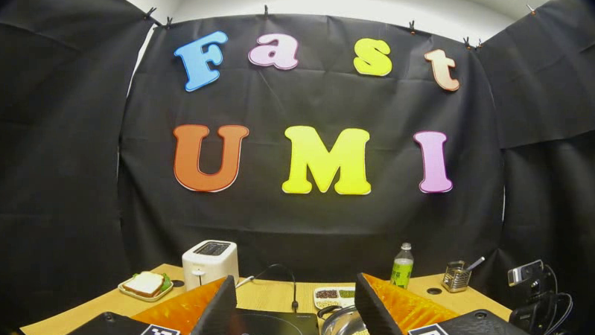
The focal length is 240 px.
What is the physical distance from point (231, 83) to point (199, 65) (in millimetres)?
218

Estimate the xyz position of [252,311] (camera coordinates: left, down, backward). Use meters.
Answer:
(0.100, 0.351, -0.419)

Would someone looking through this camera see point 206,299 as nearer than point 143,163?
Yes

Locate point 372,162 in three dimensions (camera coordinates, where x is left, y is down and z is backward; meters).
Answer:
(-0.291, -0.023, -0.888)

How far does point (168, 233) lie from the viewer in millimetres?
819

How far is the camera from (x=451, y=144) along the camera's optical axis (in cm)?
86.8

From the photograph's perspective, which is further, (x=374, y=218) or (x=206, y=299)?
(x=374, y=218)

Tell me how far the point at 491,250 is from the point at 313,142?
95.0 cm

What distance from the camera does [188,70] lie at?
93.3cm

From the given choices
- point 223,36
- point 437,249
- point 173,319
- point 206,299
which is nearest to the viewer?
point 173,319

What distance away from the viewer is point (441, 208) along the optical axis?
32.47 inches

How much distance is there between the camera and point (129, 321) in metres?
0.059

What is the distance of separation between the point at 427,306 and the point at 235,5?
187.8cm

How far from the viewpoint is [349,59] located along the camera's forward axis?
0.964m

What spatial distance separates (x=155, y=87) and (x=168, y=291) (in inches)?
37.14

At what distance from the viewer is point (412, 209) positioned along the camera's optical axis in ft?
2.766

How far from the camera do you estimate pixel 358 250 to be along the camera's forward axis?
0.833 m

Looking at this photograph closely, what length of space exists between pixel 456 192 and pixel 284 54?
1011mm

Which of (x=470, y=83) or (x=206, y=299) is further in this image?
(x=470, y=83)

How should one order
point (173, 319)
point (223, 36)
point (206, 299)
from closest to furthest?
point (173, 319) < point (206, 299) < point (223, 36)

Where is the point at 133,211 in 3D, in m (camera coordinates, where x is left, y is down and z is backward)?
(0.686, 0.200, -0.808)

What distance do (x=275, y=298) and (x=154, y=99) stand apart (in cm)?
101.1

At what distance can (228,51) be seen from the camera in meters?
0.966
